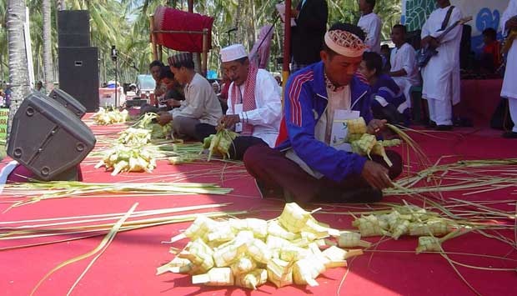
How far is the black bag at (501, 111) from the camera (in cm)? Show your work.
Endpoints: (501, 97), (501, 130)
True size ≈ 37.2 cm
Size in pixels = 130 − 97 = 33 px
Focal length ≈ 560 px
Depth = focal length × true size / size in pixels = 560 × 37.2 / 33 = 631.3 cm
